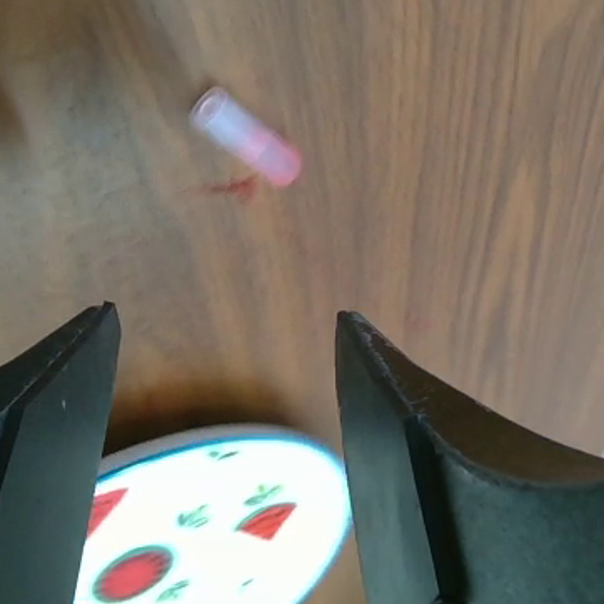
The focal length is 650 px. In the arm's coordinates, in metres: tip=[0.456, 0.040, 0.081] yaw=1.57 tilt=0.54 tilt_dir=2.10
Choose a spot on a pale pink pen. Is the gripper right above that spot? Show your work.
Pale pink pen: at (217, 114)
Spot straight below the gripper: (132, 196)
Offset right in the image ≈ 0.026 m
Offset up in the image ≈ 0.025 m
Image right, in the arm's axes = (cos(yaw), sin(yaw)) = (cos(1.57), sin(1.57)) = (0.001, 1.000)
Image up, in the arm's axes = (-sin(yaw), cos(yaw)) = (-1.000, 0.001)
Move = offset right × image right + offset up × image up = 0.026 × (0.001, 1.000) + 0.025 × (-1.000, 0.001) = (-0.025, 0.026) m
New position = tip + move = (0.456, 0.040) + (-0.025, 0.026) = (0.431, 0.066) m
Distance to move = √((-0.025)² + 0.026²) = 0.036 m
Lined up (within 0.02 m)? 0.036 ≥ 0.02, so no
